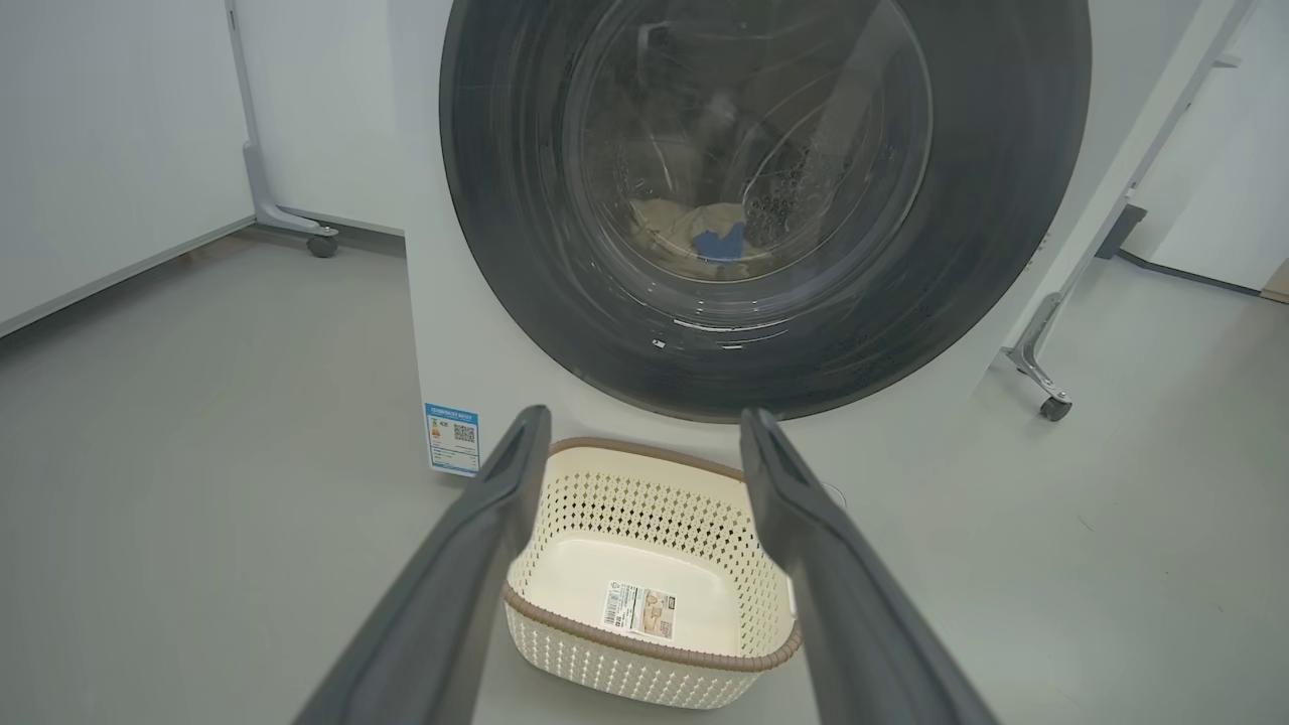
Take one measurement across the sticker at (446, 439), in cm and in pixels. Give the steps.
Physical span ≈ 6.4 cm
Endpoints: (429, 440), (478, 438)
Apparent span = √((478 − 429)² + (440 − 438)²) = 49 px
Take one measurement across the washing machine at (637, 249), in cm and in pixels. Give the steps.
Physical span ≈ 54.1 cm
Endpoints: (407, 249), (1036, 249)
Apparent span = 1036 − 407 = 629 px
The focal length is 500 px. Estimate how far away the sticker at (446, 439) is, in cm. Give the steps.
Depth = focal length × physical span ÷ apparent span = 500 × 6.4 ÷ 49 = 65.3 cm
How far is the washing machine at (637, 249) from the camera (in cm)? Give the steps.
Depth = focal length × physical span ÷ apparent span = 500 × 54.1 ÷ 629 = 43.0 cm
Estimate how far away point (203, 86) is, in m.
0.940
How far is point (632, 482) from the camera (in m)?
0.593
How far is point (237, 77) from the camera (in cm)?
99.9
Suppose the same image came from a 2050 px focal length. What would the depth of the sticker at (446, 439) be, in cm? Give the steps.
Depth = focal length × physical span ÷ apparent span = 2050 × 6.4 ÷ 49 = 267.8 cm
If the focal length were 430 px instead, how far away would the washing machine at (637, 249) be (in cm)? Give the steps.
Depth = focal length × physical span ÷ apparent span = 430 × 54.1 ÷ 629 = 37.0 cm
